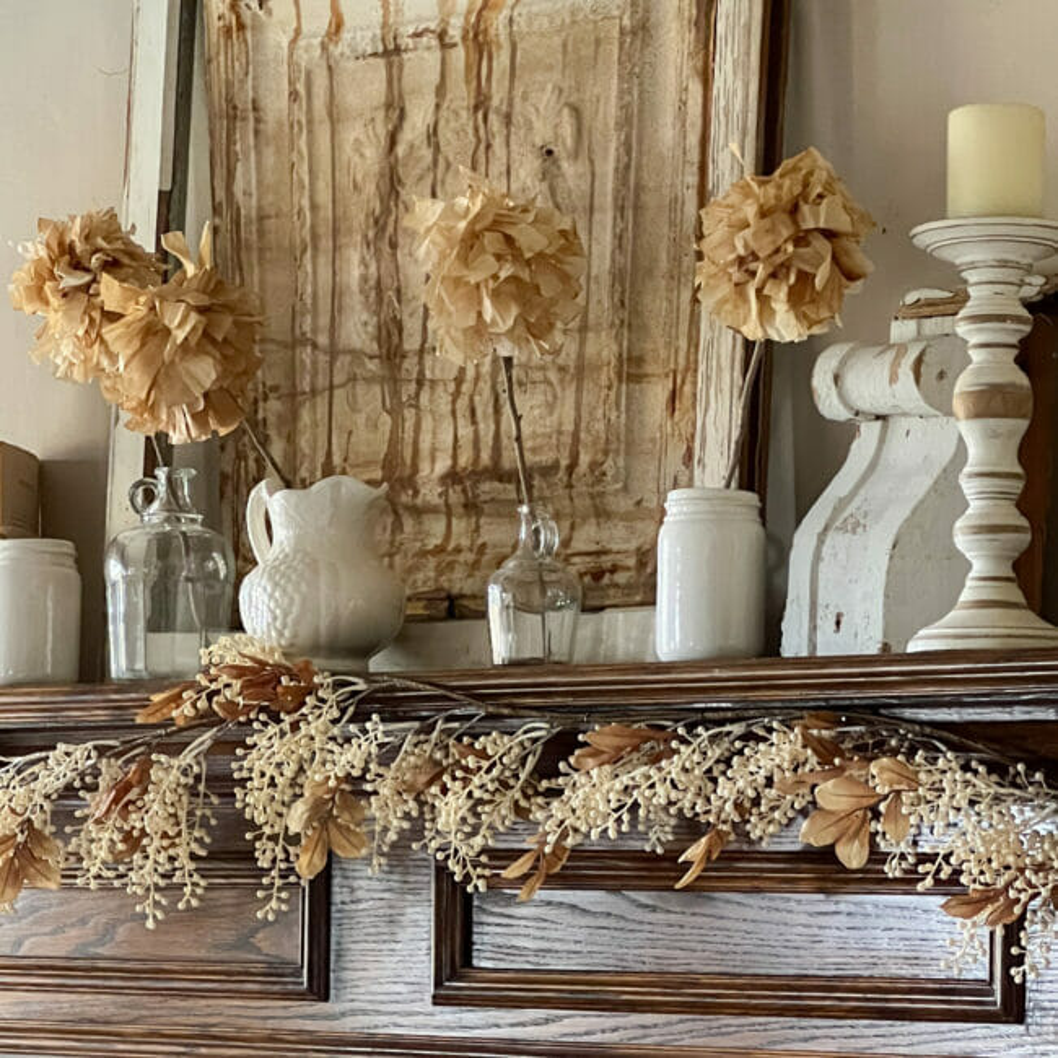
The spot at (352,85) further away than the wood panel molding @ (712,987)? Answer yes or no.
yes
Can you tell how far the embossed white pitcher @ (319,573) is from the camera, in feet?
8.0 feet
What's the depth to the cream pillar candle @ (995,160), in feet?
7.3 feet
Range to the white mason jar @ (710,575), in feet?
7.6 feet
